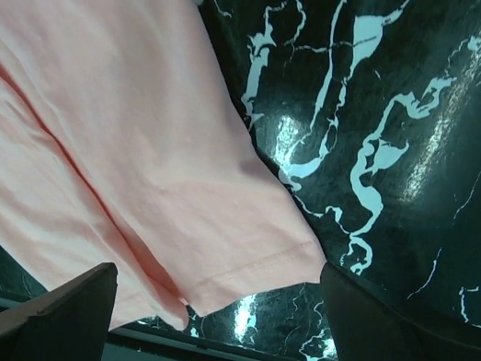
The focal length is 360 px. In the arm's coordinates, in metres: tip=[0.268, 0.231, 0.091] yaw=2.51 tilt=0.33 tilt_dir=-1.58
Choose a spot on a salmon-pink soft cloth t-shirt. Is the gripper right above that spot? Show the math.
Salmon-pink soft cloth t-shirt: at (84, 129)
Where the gripper would land: (245, 180)
Gap right in the picture ~ -0.096 m
Gap up in the picture ~ 0.028 m
Picture right, in the arm's axes = (cos(yaw), sin(yaw)) = (cos(2.51), sin(2.51)) = (-0.807, 0.590)
Picture up, in the arm's axes = (-sin(yaw), cos(yaw)) = (-0.590, -0.807)
Move = gap right * picture right + gap up * picture up = -0.096 * (-0.807, 0.590) + 0.028 * (-0.590, -0.807) = (0.061, -0.079) m
Target = tip + move = (0.268, 0.231) + (0.061, -0.079) = (0.329, 0.152) m
Distance to move = sqrt(0.061**2 + (-0.079)**2) = 0.100 m
Lined up (within 0.02 m)? 0.100 >= 0.02, so no
